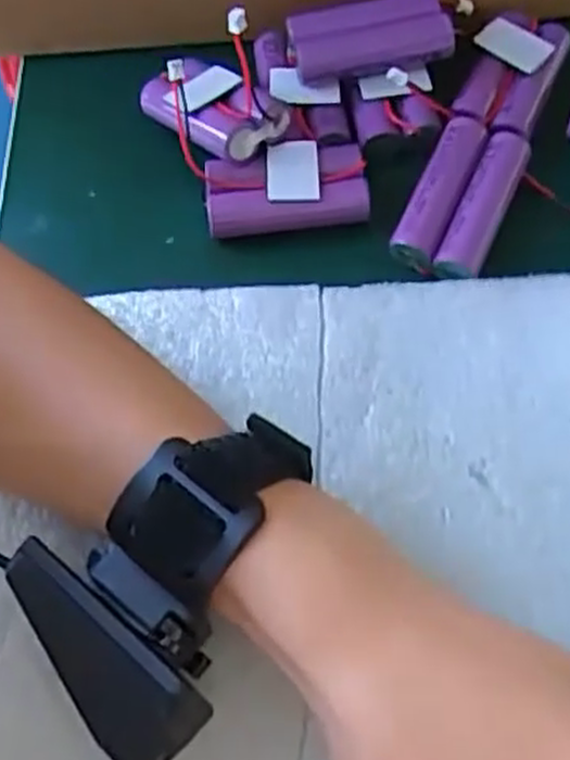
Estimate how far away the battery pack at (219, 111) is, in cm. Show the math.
Edge pixels: (159, 73), (273, 143)
Physical size ≈ 5.7 cm
Size in pixels = √((273 - 159)² + (143 - 73)²) = 134 px
Focal length ≈ 850 px
Depth = focal length · physical size / size in pixels = 850 · 5.7 / 134 = 36.2 cm
